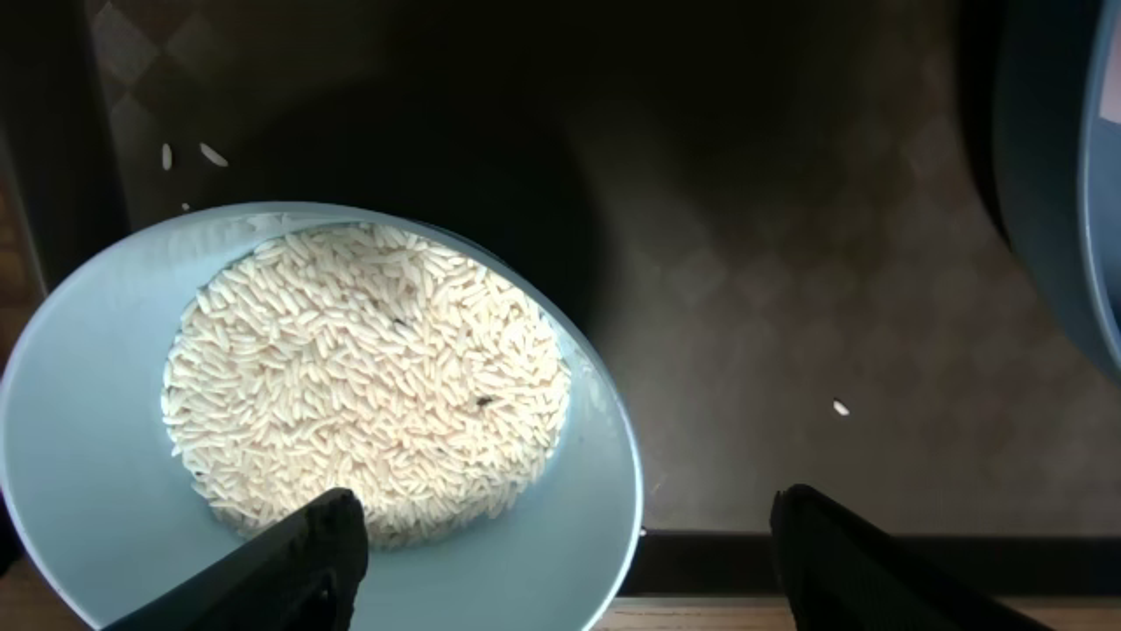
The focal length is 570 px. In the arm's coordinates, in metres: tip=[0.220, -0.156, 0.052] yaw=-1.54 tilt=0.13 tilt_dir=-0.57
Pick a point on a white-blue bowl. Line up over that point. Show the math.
White-blue bowl: pixel (123, 533)
Spot straight below the gripper: (545, 382)
Offset right in the image ~ -0.094 m
Offset up in the image ~ -0.024 m
Image right, in the arm's axes = (cos(yaw), sin(yaw)) = (cos(-1.54), sin(-1.54)) = (0.031, -1.000)
Image up, in the arm's axes = (-sin(yaw), cos(yaw)) = (1.000, 0.031)
Move = offset right * image right + offset up * image up = -0.094 * (0.031, -1.000) + (-0.024) * (1.000, 0.031) = (-0.027, 0.093) m
New position = tip + move = (0.220, -0.156) + (-0.027, 0.093) = (0.193, -0.063) m
Distance to move = sqrt((-0.027)**2 + 0.093**2) = 0.097 m
Lined up before the move (within 0.02 m)? 0.097 >= 0.02, so no
